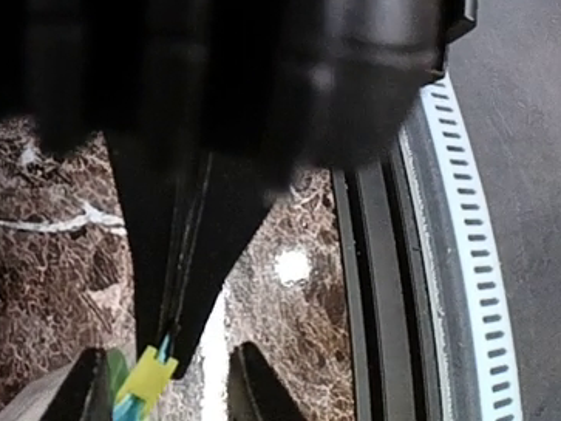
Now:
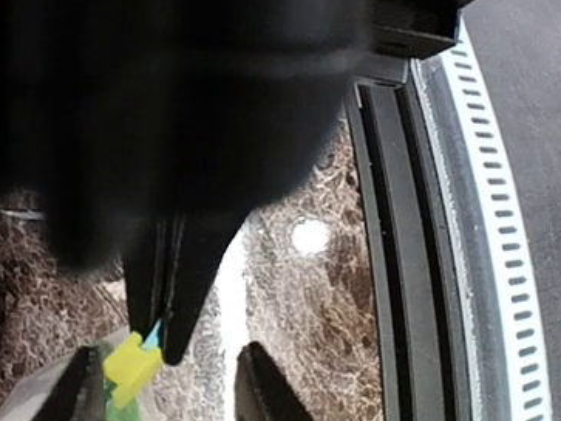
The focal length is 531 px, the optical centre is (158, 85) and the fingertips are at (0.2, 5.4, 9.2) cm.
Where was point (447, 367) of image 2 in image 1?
[419, 383]
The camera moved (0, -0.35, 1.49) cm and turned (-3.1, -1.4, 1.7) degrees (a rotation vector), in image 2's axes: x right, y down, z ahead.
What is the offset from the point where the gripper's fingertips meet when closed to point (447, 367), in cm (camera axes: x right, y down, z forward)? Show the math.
Match in image 1: (419, 383)
Lens distortion: large, but it has little effect on this depth
Corrected for the turn = (419, 383) rotated by (3.1, 1.4, -1.7) degrees = (436, 342)
Disparity in y = 342 − 367 = -25 px
Pixels from centre = 342 − 85 = 257 px
Depth = (focal length × move down − pixels from centre × move ahead) / disparity = (531 × (-0.35) − 257 × 1.49) / (-25) = (-185.85 − 382.93) / (-25) = -568.78 / (-25) = 22.8 cm
Right of the camera ≈ 15.5 cm
Down from the camera ≈ 15.1 cm
Offset = (right, down, depth) − fingertips = (15.5, 15.1, 22.8) − (0.2, 5.4, 9.2) = (15.3, 9.7, 13.6) cm
Between the fingers? no
